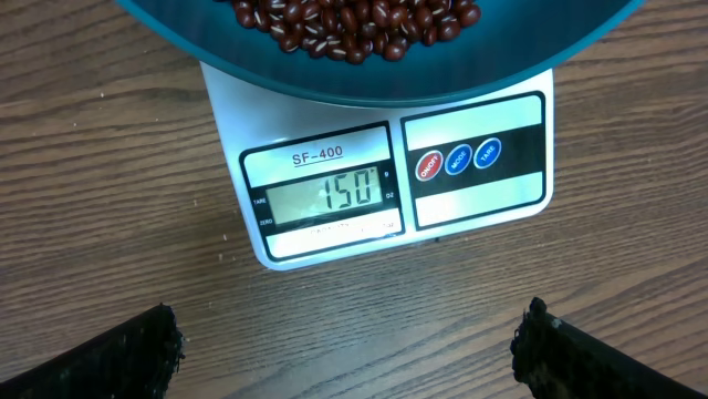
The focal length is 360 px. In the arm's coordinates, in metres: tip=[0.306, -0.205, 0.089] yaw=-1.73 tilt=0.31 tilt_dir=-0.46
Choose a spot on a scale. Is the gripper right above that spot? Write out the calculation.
Scale: at (331, 239)
Spot straight below the gripper: (338, 240)
Gap right in the picture ≈ -0.003 m
Gap up in the picture ≈ 0.001 m
Picture right, in the arm's axes = (cos(yaw), sin(yaw)) = (cos(-1.73), sin(-1.73)) = (-0.159, -0.987)
Picture up, in the arm's axes = (-sin(yaw), cos(yaw)) = (0.987, -0.159)
Move = gap right * picture right + gap up * picture up = -0.003 * (-0.159, -0.987) + 0.001 * (0.987, -0.159) = (0.001, 0.003) m
Target = tip + move = (0.306, -0.205) + (0.001, 0.003) = (0.307, -0.202) m
Distance to move = sqrt(0.001^2 + 0.003^2) = 0.003 m
Lined up (within 0.02 m)? 0.003 < 0.02, so yes
